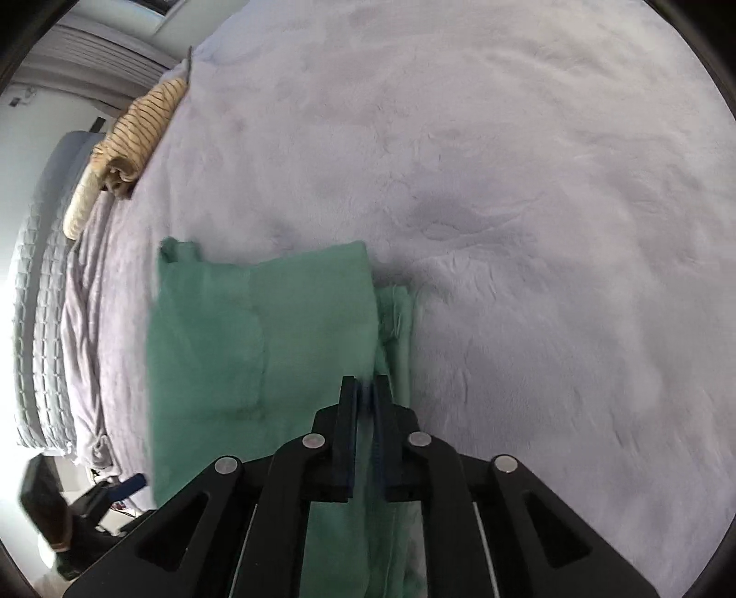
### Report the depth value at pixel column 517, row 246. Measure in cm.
about 15.7 centimetres

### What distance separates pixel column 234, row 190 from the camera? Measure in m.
about 0.301 metres

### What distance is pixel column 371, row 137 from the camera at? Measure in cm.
about 22.1 centimetres

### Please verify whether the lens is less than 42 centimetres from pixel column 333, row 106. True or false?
true

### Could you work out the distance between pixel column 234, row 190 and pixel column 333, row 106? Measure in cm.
about 15.4 centimetres

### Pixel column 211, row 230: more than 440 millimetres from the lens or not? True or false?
false

